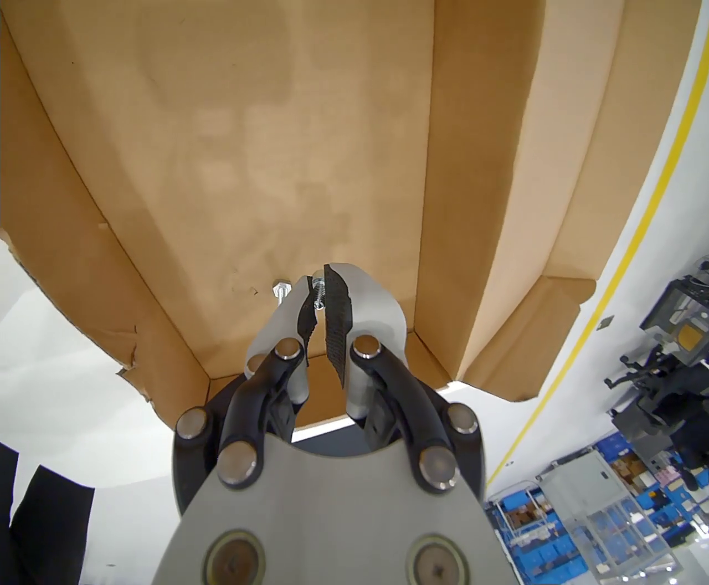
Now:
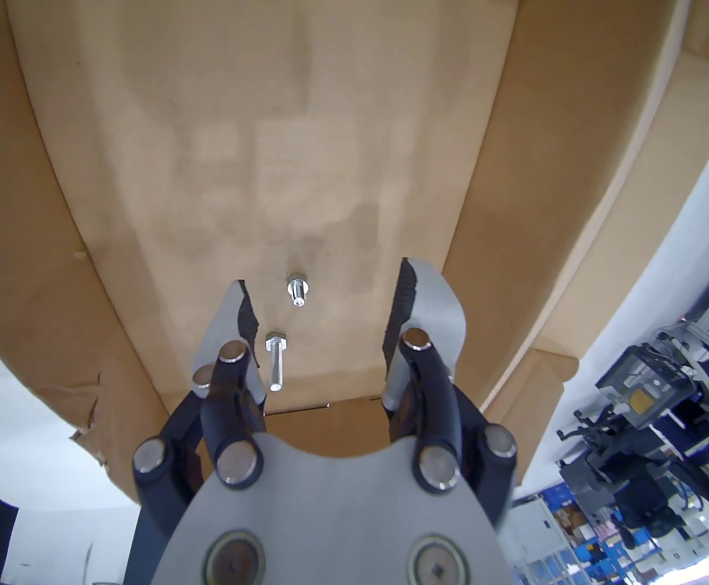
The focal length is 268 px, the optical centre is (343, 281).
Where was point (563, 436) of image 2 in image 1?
[611, 384]
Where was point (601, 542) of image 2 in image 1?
[663, 488]
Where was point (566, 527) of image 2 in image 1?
[625, 476]
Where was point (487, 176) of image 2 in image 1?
[441, 90]
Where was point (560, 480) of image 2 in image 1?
[614, 429]
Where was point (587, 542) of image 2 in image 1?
[649, 489]
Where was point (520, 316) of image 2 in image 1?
[491, 215]
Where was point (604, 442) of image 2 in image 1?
[655, 385]
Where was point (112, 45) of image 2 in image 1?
[93, 40]
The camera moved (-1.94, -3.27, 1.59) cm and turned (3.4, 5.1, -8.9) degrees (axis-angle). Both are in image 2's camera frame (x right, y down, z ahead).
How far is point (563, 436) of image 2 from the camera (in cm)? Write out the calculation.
Same point in image 1: (611, 384)
Lens distortion: too large to triangulate
Depth: about 267.3 cm
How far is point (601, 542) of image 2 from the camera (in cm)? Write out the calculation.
Same point in image 1: (663, 488)
Lens distortion: too large to triangulate
Depth: about 360.8 cm
